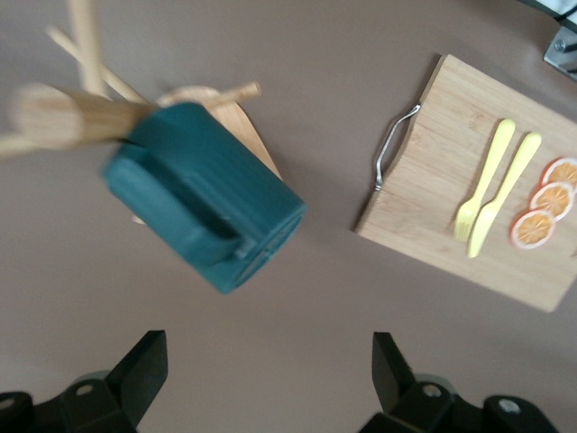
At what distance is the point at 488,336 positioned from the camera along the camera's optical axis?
53.4 cm

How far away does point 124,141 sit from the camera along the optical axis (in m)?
0.179

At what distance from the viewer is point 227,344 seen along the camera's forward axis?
19.50 inches

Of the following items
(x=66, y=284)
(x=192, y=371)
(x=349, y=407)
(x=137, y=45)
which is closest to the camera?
(x=137, y=45)

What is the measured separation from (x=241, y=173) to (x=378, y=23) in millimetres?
320

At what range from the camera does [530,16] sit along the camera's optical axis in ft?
1.363

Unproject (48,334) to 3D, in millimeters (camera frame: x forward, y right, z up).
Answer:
(466, -327, -153)

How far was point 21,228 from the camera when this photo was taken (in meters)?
0.426

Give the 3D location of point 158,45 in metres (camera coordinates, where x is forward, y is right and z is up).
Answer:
(0.388, -0.149, 0.195)

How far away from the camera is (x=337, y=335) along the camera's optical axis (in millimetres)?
508

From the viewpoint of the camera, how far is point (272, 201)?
0.633ft

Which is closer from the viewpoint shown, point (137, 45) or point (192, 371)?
point (137, 45)

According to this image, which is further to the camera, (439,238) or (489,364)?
(489,364)

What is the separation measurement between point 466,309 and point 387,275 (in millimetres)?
141

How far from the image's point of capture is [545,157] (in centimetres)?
44.8

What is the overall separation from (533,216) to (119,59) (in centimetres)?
55.1

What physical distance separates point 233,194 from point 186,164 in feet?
0.093

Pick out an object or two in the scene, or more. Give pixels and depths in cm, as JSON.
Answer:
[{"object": "cup", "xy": [203, 195], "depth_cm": 17.9}, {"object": "peg", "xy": [68, 117], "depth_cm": 13.3}]
